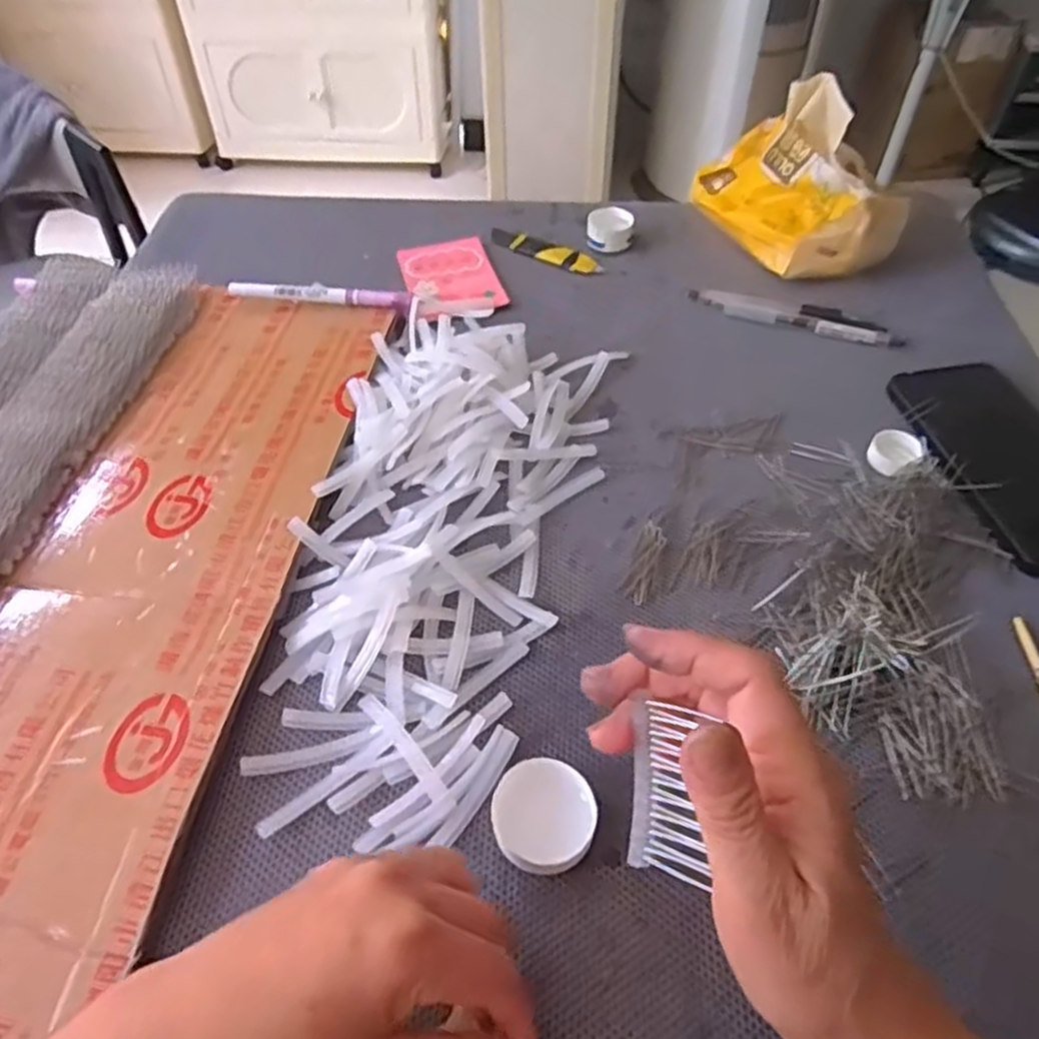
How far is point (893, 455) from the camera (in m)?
0.457
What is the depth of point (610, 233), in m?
0.623
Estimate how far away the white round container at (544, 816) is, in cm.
32.1
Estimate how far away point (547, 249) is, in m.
0.622
